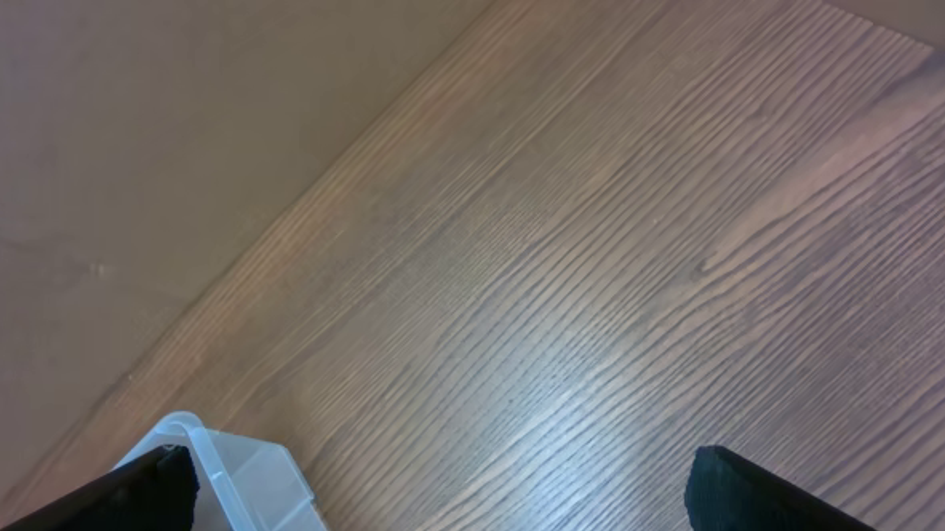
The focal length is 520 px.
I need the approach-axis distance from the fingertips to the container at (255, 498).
Approx. 22.5 cm
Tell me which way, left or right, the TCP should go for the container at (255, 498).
Left
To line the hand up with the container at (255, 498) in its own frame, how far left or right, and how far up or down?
Left: 14.1 cm / down: 24.6 cm
